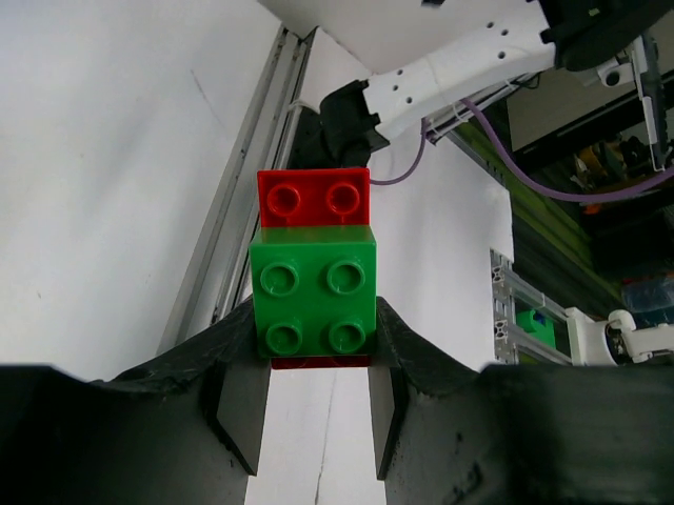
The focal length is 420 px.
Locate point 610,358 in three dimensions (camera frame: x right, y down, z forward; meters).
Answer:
(0.583, 0.218, 0.874)

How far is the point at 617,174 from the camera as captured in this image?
4333 millimetres

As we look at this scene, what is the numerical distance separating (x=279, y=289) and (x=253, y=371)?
2.4 cm

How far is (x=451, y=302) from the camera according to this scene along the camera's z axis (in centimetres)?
72.8

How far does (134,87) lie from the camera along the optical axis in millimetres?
469

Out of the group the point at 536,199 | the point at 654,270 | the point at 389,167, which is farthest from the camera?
the point at 654,270

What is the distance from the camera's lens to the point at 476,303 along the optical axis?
779mm

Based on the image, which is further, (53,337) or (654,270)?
(654,270)

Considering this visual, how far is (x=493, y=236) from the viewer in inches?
35.57

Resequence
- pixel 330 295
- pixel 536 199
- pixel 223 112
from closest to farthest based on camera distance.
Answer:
pixel 330 295 → pixel 223 112 → pixel 536 199

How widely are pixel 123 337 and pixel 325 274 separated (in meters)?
0.345

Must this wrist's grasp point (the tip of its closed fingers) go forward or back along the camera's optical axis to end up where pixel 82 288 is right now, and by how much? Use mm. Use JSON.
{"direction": "forward", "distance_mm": 224}

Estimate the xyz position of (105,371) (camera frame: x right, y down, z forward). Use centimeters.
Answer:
(-20.6, 10.3, 36.5)

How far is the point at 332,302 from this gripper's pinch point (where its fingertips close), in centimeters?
4.0

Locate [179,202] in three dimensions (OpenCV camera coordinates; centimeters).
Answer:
(-17.6, -6.0, 46.2)

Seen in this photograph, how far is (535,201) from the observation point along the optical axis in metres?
3.530

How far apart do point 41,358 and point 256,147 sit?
1.169 feet

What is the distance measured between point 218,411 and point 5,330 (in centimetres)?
35.0

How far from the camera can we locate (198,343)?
0.095 metres

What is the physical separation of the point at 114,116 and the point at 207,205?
0.135m

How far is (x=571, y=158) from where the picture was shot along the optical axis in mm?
4350

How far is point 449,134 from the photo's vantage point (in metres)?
0.927

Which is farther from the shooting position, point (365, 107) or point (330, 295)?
point (365, 107)

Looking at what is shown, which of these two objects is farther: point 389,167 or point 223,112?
point 389,167

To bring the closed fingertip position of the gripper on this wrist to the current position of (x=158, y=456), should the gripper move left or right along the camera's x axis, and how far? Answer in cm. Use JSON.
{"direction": "left", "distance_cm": 2.0}

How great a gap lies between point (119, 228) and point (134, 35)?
0.253 metres

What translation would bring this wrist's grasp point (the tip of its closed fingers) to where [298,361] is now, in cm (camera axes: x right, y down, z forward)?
(-0.5, 1.4, -2.8)
